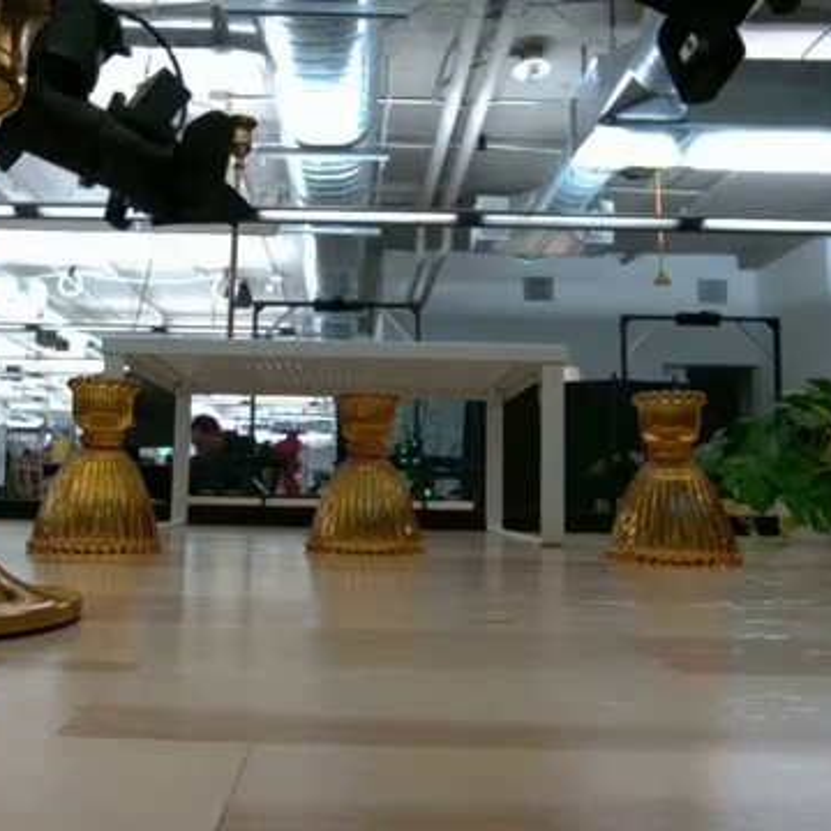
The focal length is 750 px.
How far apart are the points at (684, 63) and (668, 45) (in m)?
0.021
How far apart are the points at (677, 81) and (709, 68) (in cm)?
3.1
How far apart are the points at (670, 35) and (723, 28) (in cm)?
7.9
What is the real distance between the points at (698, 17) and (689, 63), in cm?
6.8
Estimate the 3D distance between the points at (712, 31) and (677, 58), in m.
0.062
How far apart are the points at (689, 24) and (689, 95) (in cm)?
5.8
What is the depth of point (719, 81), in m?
0.461
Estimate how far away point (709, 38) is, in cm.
42.7
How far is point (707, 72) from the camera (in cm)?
45.1
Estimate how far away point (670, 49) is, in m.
0.489
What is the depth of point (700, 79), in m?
0.457
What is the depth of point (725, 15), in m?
0.412
